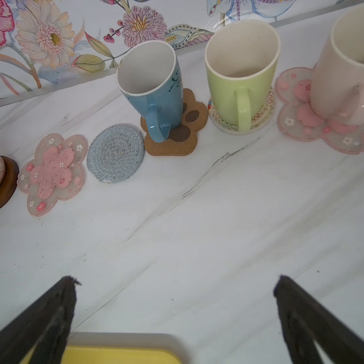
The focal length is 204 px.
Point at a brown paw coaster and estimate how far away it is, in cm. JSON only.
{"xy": [189, 132], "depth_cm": 33.1}
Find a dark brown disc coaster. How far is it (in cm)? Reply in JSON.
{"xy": [7, 182], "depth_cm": 38.9}
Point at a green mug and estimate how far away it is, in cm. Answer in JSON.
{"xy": [239, 78], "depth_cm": 21.6}
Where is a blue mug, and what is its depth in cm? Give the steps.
Position in the image: (155, 91)
Edges: (132, 105), (181, 73)
Size in the image = √((181 - 132)² + (105 - 73)²) = 59 px
Real size ≈ 7.3 cm
Depth = focal length × real size / size in the image = 204 × 7.3 / 59 = 25.2 cm
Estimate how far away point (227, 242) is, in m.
0.27
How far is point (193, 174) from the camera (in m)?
0.31
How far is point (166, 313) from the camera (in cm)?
26.0
